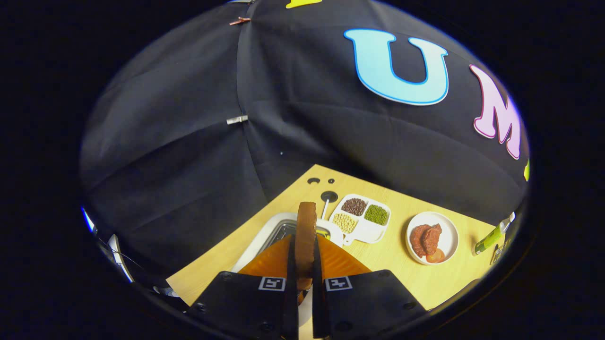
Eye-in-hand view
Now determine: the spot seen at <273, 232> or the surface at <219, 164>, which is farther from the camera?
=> the surface at <219, 164>
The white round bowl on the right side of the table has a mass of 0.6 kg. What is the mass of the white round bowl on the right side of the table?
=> The mass of the white round bowl is 0.6 kg.
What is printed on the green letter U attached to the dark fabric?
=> The letter U on the dark fabric is light blue rather than green, and nothing appears to be printed on it.
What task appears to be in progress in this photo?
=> The robot appears to be handling a brown item of food or imitation food at a table set with other food-like items.
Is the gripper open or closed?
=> Closed around a brown object
